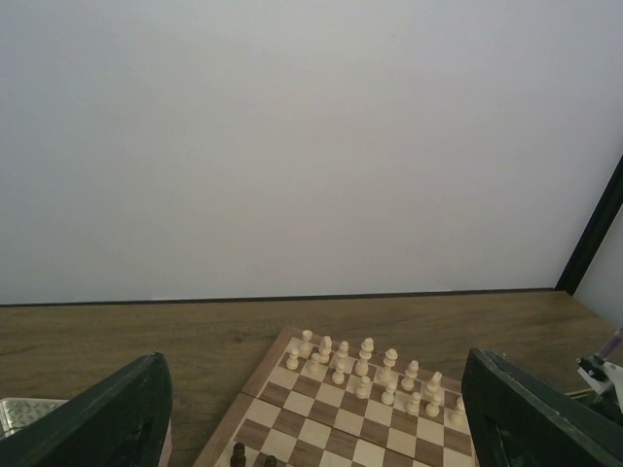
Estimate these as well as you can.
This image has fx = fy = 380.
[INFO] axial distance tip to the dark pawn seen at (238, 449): 17.0 cm
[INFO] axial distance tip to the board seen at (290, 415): 23.6 cm
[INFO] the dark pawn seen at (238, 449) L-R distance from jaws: left by 7.4 cm
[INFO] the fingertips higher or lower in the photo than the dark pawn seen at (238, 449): higher
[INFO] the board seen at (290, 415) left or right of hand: left
